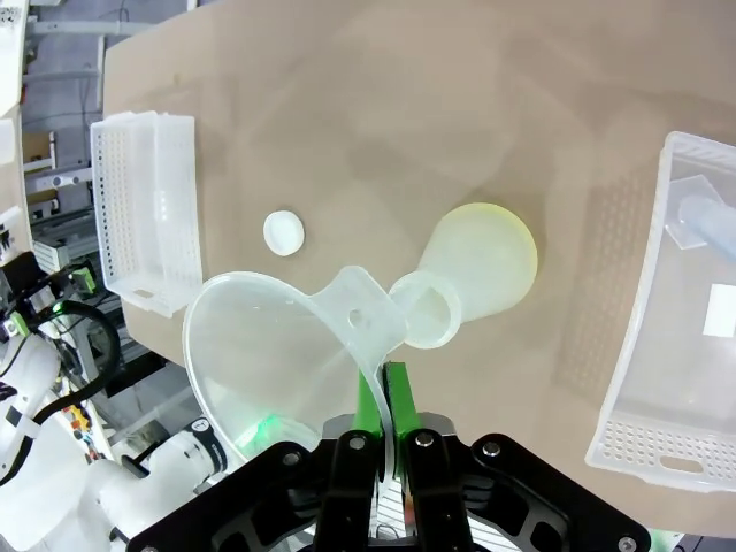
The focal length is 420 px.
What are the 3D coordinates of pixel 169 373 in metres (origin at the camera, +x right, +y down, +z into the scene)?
(-1.327, 0.608, 2.488)

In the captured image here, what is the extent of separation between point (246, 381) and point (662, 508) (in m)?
0.499

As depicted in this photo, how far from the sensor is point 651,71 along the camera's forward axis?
10.45 inches

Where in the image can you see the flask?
(478, 270)

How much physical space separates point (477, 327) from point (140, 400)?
3211mm

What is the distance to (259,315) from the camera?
177 mm

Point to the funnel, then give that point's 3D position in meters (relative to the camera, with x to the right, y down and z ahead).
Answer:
[259,345], at (-0.050, 0.029, 0.182)

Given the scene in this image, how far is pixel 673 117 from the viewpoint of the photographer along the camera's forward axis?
26.9 centimetres

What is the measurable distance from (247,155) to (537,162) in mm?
339

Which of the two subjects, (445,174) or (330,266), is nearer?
(445,174)

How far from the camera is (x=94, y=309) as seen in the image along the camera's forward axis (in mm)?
530

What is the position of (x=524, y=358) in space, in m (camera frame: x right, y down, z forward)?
(0.157, 0.078, 0.400)

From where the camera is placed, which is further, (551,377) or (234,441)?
(551,377)

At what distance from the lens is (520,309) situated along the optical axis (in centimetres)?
38.7

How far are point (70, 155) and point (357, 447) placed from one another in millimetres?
3118

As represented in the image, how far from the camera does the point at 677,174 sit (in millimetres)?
282

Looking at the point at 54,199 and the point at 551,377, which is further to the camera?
the point at 54,199

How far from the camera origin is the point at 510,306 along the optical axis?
14.18 inches

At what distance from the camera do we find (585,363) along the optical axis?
1.214 ft
